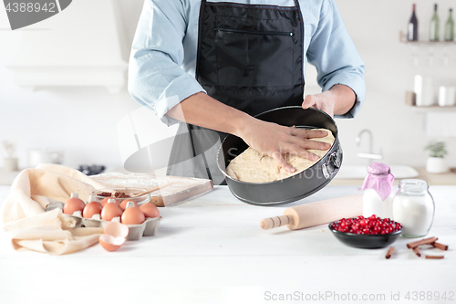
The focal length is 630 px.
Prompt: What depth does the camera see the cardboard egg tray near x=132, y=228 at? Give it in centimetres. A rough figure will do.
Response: 126

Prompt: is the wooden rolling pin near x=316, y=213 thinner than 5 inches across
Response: Yes

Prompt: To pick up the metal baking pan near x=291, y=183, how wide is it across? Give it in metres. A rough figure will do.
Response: 0.26

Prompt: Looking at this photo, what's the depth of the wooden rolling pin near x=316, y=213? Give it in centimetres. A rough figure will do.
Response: 134

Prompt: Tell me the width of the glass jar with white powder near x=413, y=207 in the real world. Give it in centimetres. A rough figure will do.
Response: 8

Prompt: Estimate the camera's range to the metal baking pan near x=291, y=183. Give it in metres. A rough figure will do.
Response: 1.33

